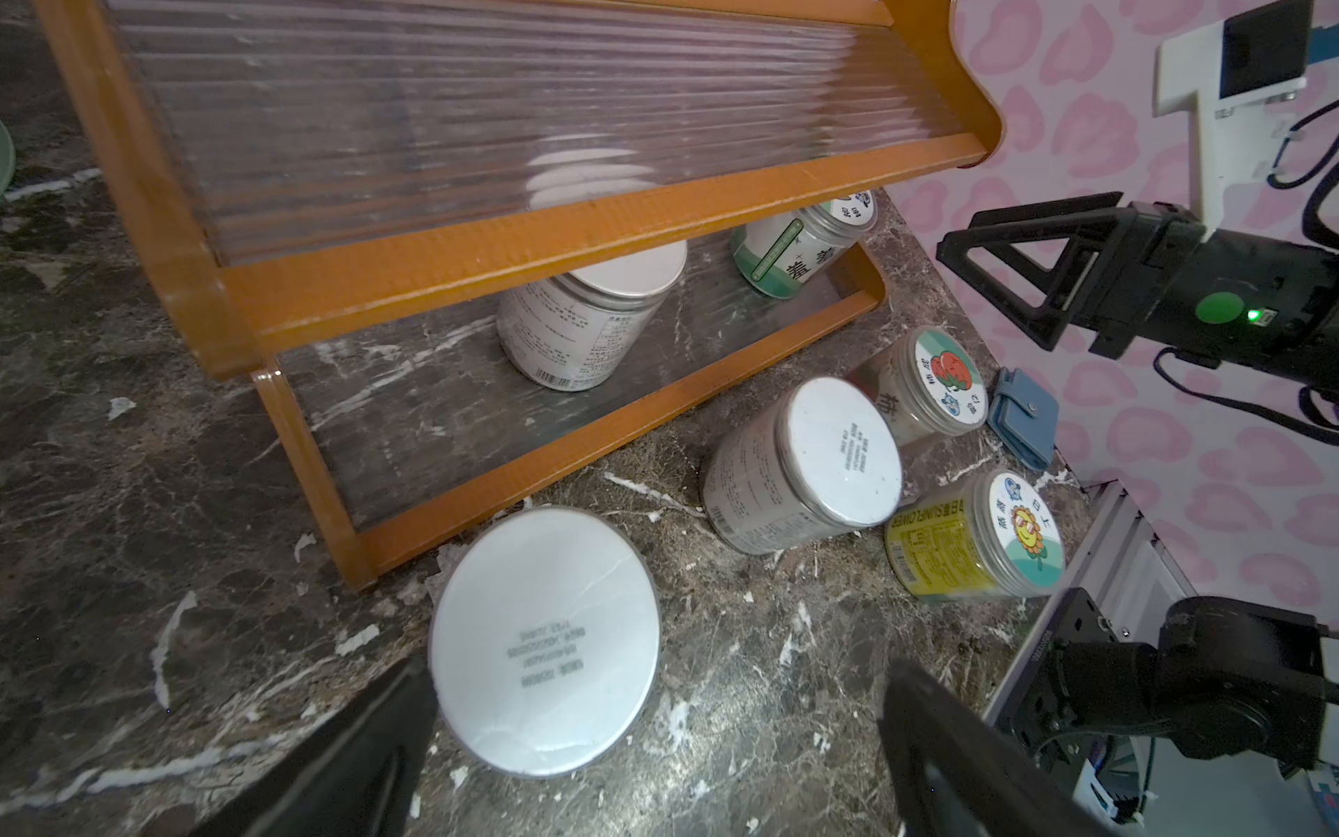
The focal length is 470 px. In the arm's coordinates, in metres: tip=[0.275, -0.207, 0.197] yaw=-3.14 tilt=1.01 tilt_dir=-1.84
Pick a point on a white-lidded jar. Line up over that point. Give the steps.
White-lidded jar: at (802, 478)
Spot straight below the gripper: (558, 682)
Gap right in the image ≈ 0.121 m
Gap up in the image ≈ 0.090 m
Image right, in the arm's axes = (cos(yaw), sin(yaw)) = (cos(-3.14), sin(-3.14)) = (-1.000, -0.002)
Image up, in the arm's axes = (-sin(yaw), cos(yaw)) = (0.002, -1.000)
Move = gap right * image right + gap up * image up = 0.121 * (-1.000, -0.002) + 0.090 * (0.002, -1.000) = (-0.121, -0.090) m
New position = tip + move = (0.275, -0.207) + (-0.121, -0.090) = (0.154, -0.297) m
Length of the move = sqrt((-0.121)^2 + (-0.090)^2) = 0.151 m
Lined up before the move (within 0.02 m)? 0.151 >= 0.02, so no
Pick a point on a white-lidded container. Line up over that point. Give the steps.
White-lidded container: at (546, 620)
Spot straight below the gripper: (558, 682)
Gap right in the image ≈ -0.007 m
Gap up in the image ≈ 0.019 m
Image right, in the arm's axes = (cos(yaw), sin(yaw)) = (cos(-3.14), sin(-3.14)) = (-1.000, -0.002)
Image up, in the arm's axes = (-sin(yaw), cos(yaw)) = (0.002, -1.000)
Move = gap right * image right + gap up * image up = -0.007 * (-1.000, -0.002) + 0.019 * (0.002, -1.000) = (0.007, -0.019) m
New position = tip + move = (0.275, -0.207) + (0.007, -0.019) = (0.282, -0.226) m
Length of the move = sqrt(0.007^2 + (-0.019)^2) = 0.02025 m
Lined up before the move (within 0.02 m)? 0.02025 >= 0.02, so no
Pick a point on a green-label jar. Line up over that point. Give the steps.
Green-label jar: at (783, 248)
Spot straight below the gripper: (558, 682)
Gap right in the image ≈ 0.162 m
Gap up in the image ≈ 0.291 m
Image right, in the arm's axes = (cos(yaw), sin(yaw)) = (cos(-3.14), sin(-3.14)) = (-1.000, -0.002)
Image up, in the arm's axes = (-sin(yaw), cos(yaw)) = (0.002, -1.000)
Move = gap right * image right + gap up * image up = 0.162 * (-1.000, -0.002) + 0.291 * (0.002, -1.000) = (-0.161, -0.291) m
New position = tip + move = (0.275, -0.207) + (-0.161, -0.291) = (0.114, -0.498) m
Length of the move = sqrt((-0.161)^2 + (-0.291)^2) = 0.333 m
Lined up before the move (within 0.02 m)? 0.333 >= 0.02, so no
